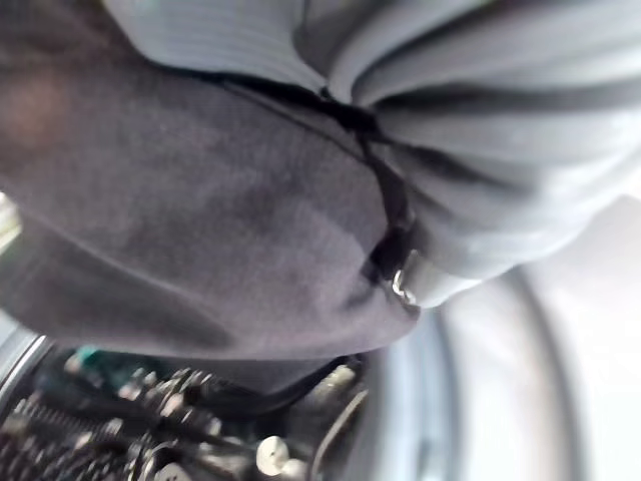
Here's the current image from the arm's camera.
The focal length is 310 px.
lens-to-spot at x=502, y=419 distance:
5.6 in.
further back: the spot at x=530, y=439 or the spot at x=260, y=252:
The spot at x=530, y=439.
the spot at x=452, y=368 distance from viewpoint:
6.2 in.
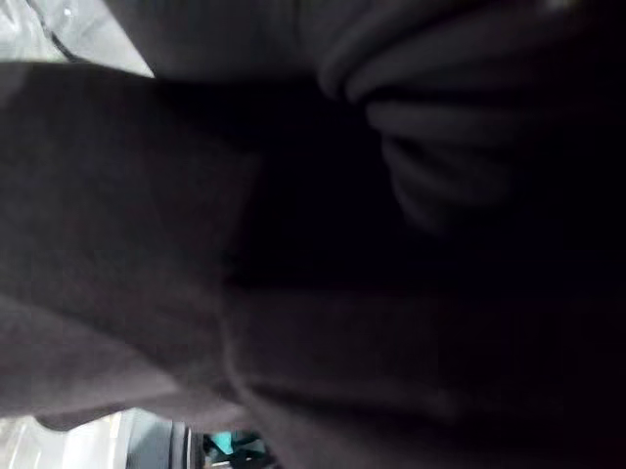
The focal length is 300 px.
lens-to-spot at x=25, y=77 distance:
3.7 in.
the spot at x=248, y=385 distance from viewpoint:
3.1 in.
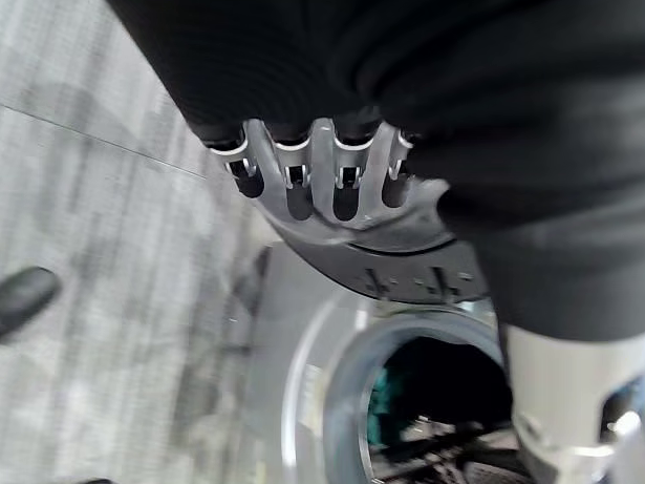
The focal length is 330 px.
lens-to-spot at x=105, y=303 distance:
22.3 in.
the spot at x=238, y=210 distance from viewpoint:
28.1 in.
